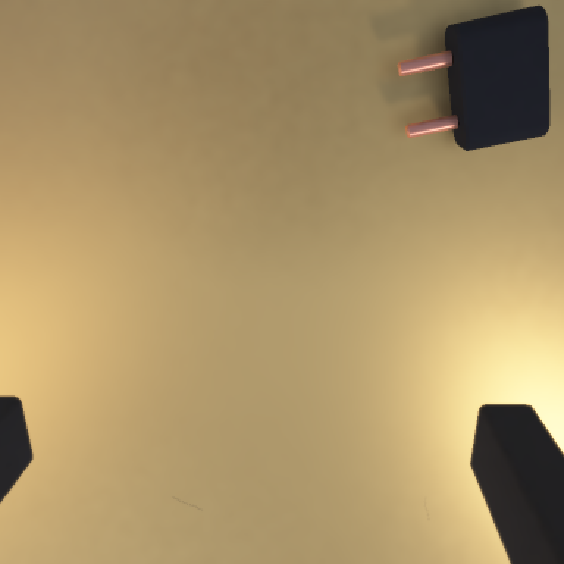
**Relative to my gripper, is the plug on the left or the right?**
right

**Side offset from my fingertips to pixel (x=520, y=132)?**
right by 7.5 cm

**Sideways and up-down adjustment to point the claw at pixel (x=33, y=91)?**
left by 8.1 cm, then up by 5.7 cm

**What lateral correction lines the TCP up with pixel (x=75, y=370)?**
left by 8.7 cm

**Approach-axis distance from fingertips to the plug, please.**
8.4 cm

